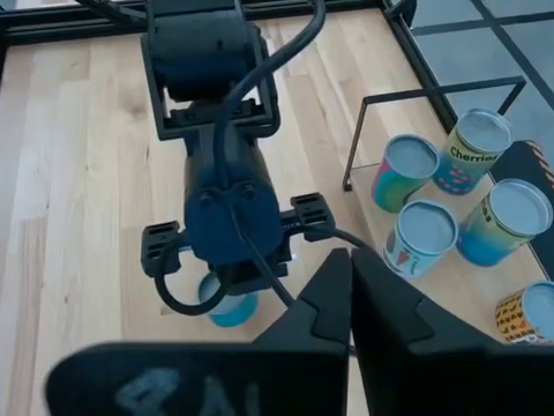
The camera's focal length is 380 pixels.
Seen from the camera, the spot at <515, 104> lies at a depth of 175 cm.
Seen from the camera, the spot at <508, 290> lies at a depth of 43 cm.
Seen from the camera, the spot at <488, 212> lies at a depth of 38 cm.
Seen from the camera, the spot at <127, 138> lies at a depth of 61 cm.
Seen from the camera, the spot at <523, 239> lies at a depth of 37 cm.
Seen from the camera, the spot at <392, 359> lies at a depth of 6 cm.
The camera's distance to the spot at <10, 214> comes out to 55 cm.
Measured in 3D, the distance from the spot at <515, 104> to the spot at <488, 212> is 174 cm.
